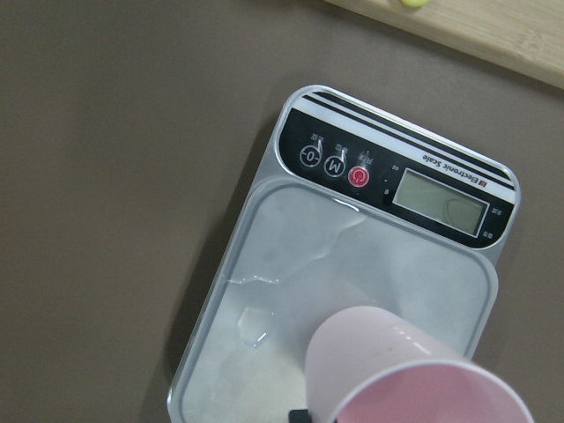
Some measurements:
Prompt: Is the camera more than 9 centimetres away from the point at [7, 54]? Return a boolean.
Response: true

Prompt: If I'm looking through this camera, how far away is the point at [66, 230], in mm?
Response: 233 millimetres.

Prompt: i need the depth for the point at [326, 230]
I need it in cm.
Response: 21.0 centimetres from the camera.

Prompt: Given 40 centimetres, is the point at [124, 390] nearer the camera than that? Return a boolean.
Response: true

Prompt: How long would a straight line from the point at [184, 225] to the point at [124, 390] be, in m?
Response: It's about 0.104 metres.

